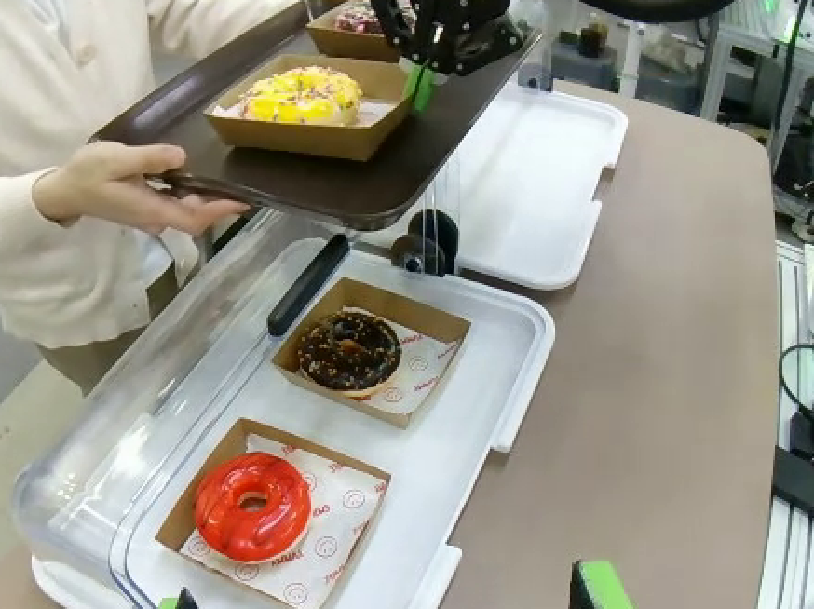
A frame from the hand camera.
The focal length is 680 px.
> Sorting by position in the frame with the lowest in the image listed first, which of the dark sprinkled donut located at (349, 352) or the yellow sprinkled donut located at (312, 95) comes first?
the dark sprinkled donut
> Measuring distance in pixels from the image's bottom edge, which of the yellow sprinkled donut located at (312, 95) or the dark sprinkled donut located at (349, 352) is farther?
the yellow sprinkled donut
